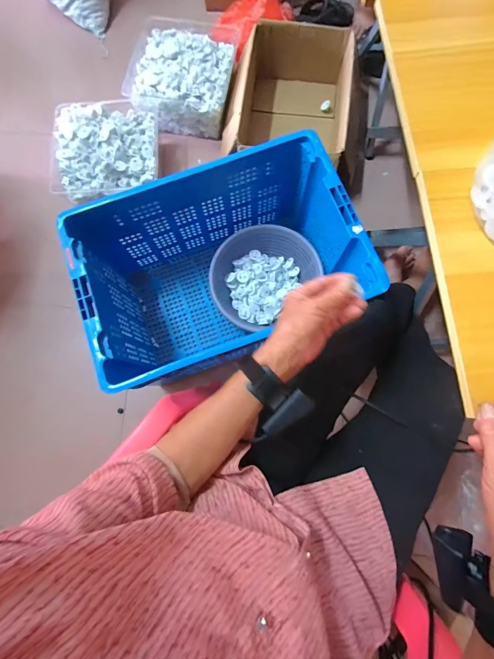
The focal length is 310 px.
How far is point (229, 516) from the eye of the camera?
14.22 inches

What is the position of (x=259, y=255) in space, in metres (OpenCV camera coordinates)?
(0.038, -0.214, 0.915)

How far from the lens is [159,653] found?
0.21m

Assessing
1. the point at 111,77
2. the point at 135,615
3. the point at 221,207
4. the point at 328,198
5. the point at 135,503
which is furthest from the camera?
the point at 111,77

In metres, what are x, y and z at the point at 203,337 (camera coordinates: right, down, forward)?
(-0.126, 0.023, 0.917)

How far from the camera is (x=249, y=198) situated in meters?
0.82

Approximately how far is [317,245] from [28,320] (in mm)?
989

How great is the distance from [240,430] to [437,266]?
306 mm

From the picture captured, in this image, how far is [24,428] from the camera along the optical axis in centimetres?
134.5

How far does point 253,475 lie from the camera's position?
400 mm

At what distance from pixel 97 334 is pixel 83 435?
1195 millimetres

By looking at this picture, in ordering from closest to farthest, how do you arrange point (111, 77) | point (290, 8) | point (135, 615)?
point (135, 615) < point (290, 8) < point (111, 77)

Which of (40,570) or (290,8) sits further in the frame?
(290,8)

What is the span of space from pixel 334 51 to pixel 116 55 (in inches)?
32.34

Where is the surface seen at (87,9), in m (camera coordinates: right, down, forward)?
(-0.567, -1.140, 1.122)

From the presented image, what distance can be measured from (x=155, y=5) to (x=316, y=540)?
190.0 centimetres

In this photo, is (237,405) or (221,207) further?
(221,207)

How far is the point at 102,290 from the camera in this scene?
0.69 metres

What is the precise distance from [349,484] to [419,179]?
414 millimetres

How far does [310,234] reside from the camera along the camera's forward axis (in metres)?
0.86

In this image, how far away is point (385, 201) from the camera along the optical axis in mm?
979

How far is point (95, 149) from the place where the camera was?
88.0cm
